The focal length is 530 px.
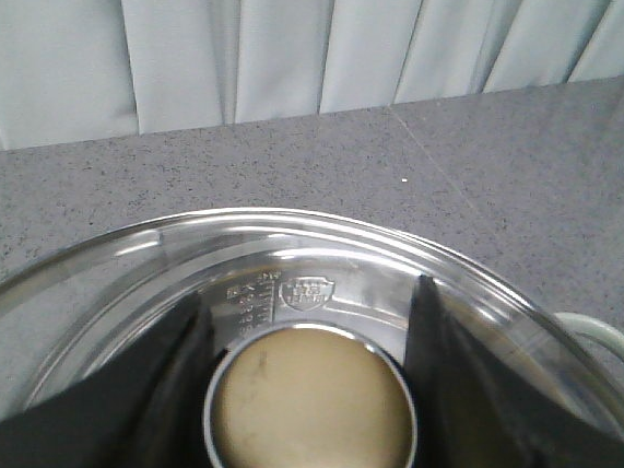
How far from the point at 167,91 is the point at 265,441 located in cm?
45.4

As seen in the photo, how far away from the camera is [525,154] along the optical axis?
0.57m

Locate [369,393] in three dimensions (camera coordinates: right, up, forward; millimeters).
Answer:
(11, -29, 99)

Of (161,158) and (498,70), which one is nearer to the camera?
(161,158)

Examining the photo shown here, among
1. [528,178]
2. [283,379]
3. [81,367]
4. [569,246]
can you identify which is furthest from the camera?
[528,178]

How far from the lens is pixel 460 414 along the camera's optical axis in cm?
9.0

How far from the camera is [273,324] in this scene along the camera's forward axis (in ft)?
0.35

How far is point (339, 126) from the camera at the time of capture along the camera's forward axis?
1.877ft

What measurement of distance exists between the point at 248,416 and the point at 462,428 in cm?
3.6

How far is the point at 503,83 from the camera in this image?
2.175 ft

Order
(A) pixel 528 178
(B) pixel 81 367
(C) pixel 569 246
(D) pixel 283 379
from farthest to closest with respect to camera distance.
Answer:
1. (A) pixel 528 178
2. (C) pixel 569 246
3. (B) pixel 81 367
4. (D) pixel 283 379

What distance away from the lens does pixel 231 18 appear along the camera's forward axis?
1.558ft

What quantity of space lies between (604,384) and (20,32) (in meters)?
0.45

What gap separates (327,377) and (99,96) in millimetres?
448

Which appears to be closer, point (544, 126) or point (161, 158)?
point (161, 158)

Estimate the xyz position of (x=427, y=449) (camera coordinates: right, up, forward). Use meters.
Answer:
(0.021, -0.039, 0.098)

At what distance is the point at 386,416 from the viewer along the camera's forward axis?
9.6 cm

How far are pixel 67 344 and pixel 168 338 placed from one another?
0.09 m

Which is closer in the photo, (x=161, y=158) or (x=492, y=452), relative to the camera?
(x=492, y=452)

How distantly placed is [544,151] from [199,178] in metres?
0.37

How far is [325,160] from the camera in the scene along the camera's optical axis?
1.732 ft

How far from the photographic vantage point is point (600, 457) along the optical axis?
0.221 ft

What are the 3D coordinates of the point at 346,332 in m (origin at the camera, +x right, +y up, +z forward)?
(0.007, -0.020, 0.108)
